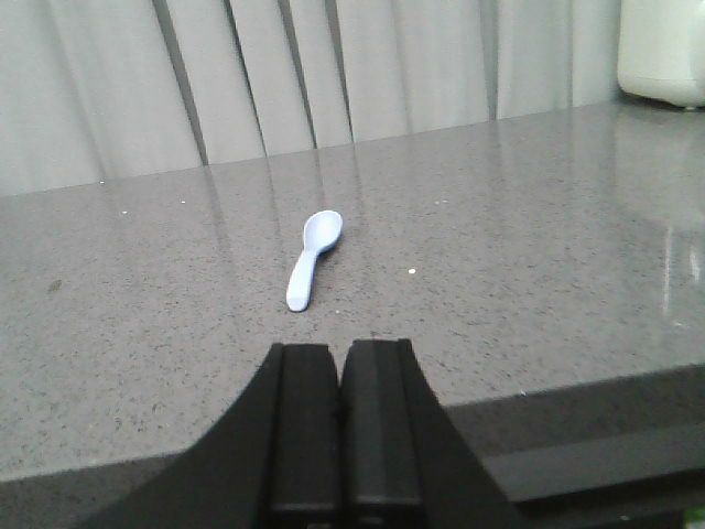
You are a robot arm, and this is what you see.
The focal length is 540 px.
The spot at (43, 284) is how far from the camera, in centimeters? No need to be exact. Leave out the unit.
52
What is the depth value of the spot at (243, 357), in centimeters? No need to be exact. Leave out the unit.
36
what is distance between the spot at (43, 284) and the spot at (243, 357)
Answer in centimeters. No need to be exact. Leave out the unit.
28
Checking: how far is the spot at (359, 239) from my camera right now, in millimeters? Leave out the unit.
511
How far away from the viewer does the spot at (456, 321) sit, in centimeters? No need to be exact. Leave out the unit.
36
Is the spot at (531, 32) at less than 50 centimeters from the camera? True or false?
False.
